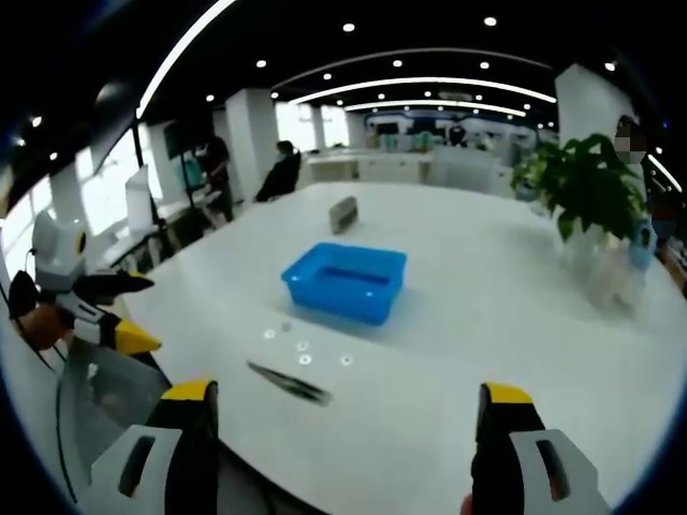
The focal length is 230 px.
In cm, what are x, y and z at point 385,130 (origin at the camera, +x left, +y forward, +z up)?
(-92.3, 453.8, 338.3)

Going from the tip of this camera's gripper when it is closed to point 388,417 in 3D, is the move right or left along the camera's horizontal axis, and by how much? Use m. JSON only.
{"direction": "right", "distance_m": 0.038}

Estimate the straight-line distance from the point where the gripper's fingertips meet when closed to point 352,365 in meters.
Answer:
0.143

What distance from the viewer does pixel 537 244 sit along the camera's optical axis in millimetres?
455

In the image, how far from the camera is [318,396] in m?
0.226

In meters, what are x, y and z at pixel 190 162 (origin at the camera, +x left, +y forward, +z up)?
(1.242, 1.337, 0.888)

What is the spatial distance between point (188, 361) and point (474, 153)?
1803mm

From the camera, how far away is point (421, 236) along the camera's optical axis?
532mm

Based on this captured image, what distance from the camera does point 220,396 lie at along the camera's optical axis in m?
0.223

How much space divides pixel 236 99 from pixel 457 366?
4668 mm

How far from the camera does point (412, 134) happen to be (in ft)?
14.298

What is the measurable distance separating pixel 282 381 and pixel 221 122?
5090 mm

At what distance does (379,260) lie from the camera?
385 mm

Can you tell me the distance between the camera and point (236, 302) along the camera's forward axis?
1.268 feet

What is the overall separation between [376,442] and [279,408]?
111 mm

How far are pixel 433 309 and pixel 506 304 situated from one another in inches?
5.19

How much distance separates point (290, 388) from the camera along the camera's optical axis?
23.6 cm

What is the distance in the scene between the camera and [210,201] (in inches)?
73.86

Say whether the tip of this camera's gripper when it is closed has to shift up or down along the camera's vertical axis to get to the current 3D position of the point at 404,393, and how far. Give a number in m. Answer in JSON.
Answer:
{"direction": "down", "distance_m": 0.068}

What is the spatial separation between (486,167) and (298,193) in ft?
4.230

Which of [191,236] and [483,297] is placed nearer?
[483,297]

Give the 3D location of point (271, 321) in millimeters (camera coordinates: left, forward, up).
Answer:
(118, 337, -74)

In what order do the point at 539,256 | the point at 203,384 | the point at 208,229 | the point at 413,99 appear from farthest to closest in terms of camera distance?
the point at 413,99 > the point at 208,229 > the point at 539,256 > the point at 203,384

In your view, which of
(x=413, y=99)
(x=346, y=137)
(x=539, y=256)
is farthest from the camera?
(x=346, y=137)

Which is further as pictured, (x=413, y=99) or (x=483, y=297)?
(x=413, y=99)

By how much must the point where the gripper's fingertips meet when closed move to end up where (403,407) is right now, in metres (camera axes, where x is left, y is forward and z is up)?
(-0.055, 0.079, -0.078)

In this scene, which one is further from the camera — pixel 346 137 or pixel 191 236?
pixel 346 137
